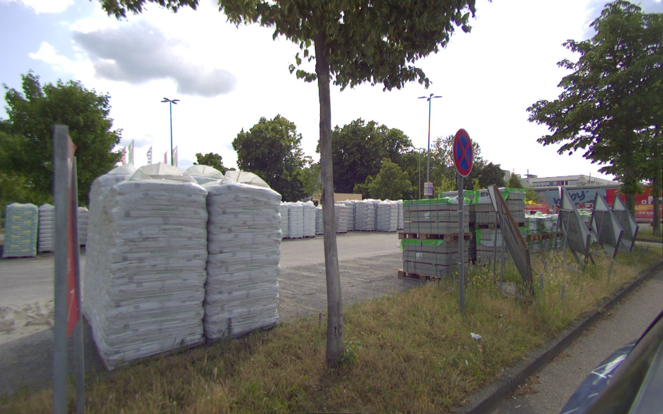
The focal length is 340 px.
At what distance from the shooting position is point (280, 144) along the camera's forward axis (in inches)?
2661

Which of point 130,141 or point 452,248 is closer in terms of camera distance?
point 452,248

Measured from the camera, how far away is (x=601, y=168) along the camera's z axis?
1691 centimetres

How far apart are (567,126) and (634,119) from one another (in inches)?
72.6

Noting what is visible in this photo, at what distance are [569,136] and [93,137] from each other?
19712 mm

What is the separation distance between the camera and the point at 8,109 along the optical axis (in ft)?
45.7

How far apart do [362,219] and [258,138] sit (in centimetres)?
4622

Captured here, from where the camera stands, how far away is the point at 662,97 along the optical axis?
931 centimetres

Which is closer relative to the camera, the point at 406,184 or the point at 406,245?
the point at 406,245

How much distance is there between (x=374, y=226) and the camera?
78.4 ft

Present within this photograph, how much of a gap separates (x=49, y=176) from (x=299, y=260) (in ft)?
38.9

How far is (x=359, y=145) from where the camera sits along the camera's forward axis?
251 feet

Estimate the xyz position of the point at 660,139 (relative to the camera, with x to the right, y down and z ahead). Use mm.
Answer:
(14331, -2613, 14755)

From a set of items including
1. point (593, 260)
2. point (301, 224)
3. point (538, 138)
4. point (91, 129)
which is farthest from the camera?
point (301, 224)

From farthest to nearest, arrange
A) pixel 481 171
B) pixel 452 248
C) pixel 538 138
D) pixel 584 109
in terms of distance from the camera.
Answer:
1. pixel 481 171
2. pixel 538 138
3. pixel 584 109
4. pixel 452 248

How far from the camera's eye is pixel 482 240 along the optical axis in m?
8.47

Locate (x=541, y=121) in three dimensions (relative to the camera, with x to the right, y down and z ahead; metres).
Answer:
(7.69, -2.79, 12.27)

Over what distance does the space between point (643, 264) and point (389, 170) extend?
21932 mm

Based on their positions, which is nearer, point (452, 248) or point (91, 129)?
point (452, 248)

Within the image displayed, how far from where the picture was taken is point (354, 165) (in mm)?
78450

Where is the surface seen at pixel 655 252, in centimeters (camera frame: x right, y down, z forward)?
(943, 137, 983)

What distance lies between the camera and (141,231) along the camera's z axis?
2.99 metres

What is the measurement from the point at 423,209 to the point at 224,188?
463cm
